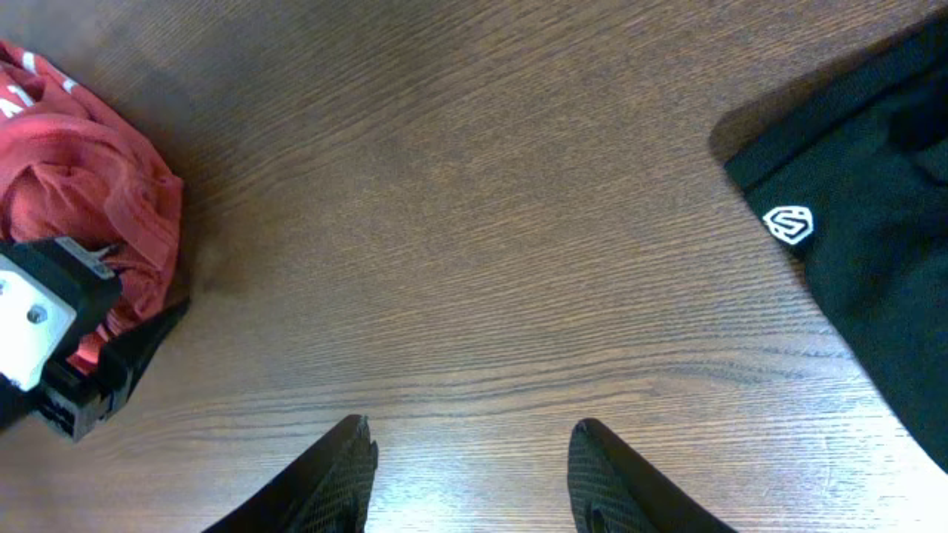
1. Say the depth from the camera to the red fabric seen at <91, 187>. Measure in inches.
11.9 in, roughly.
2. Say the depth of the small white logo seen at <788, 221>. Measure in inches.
7.4 in, roughly.
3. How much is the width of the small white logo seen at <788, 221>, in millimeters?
16 mm wide.
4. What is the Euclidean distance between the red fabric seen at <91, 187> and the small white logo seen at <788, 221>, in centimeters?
They're about 38.5 cm apart.
